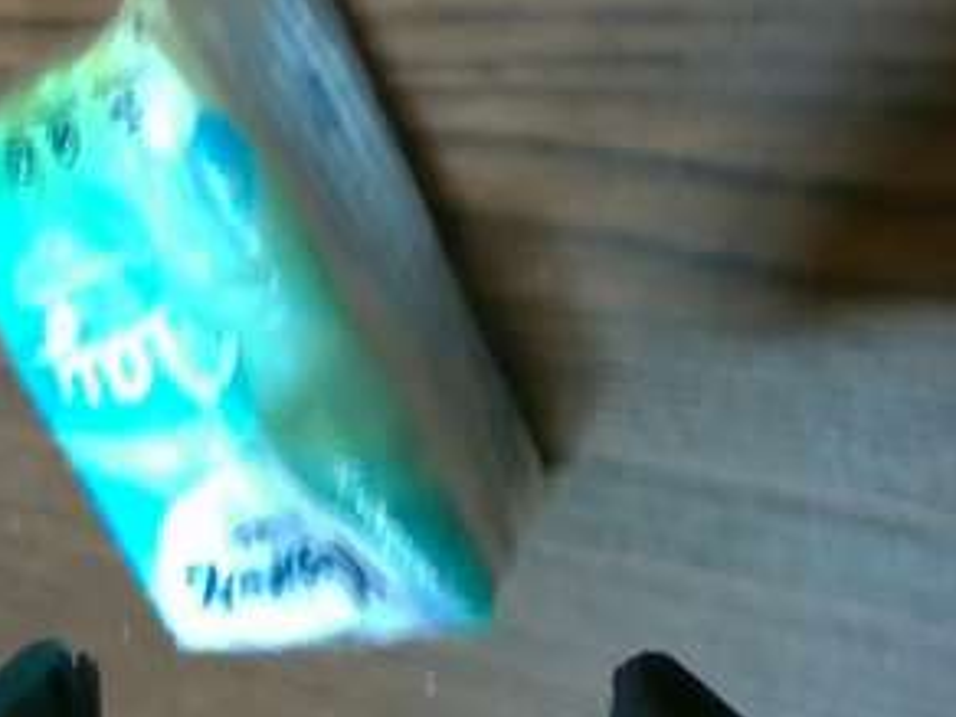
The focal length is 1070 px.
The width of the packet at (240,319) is 4.9 centimetres.
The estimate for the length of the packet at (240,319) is 7.0 centimetres.
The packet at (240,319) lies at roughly 10.4 centimetres from the camera.
